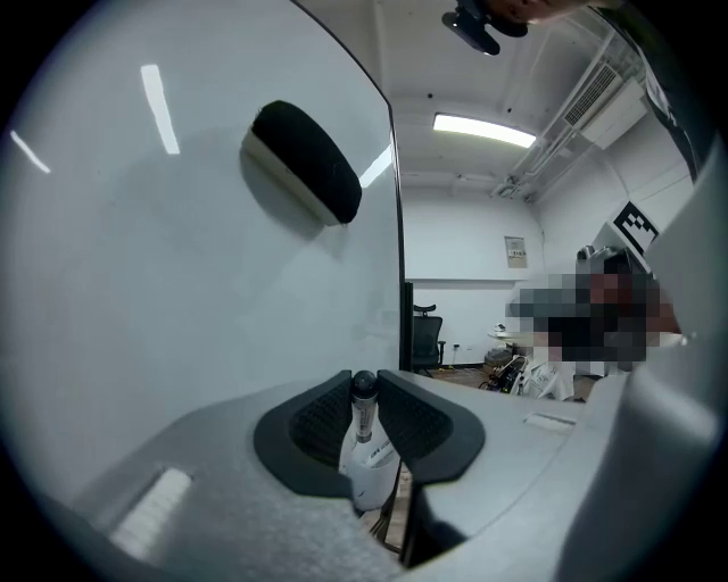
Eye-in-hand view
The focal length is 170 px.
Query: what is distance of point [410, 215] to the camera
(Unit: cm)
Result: That's 278.9 cm.
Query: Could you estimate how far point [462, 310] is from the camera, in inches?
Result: The depth is 101.2 in.
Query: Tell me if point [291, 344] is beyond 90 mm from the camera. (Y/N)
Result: Y
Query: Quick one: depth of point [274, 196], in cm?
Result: Roughly 12.3 cm.
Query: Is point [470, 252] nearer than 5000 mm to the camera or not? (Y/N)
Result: Y
